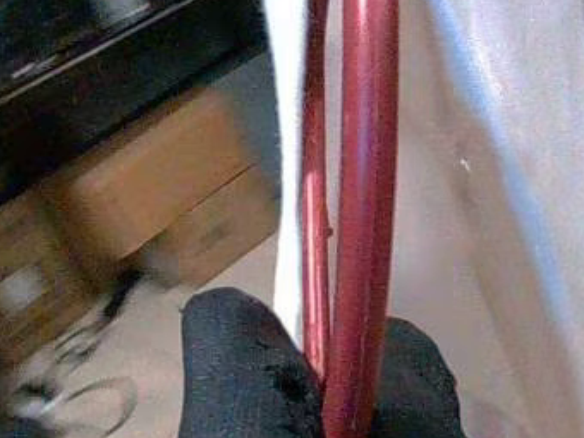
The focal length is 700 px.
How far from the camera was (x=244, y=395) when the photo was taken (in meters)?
0.066

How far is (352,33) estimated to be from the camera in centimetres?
6.1

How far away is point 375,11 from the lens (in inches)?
2.38

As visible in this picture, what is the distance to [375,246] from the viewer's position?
6.0 centimetres

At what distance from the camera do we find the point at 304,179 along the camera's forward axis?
110 mm

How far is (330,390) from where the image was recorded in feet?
0.211
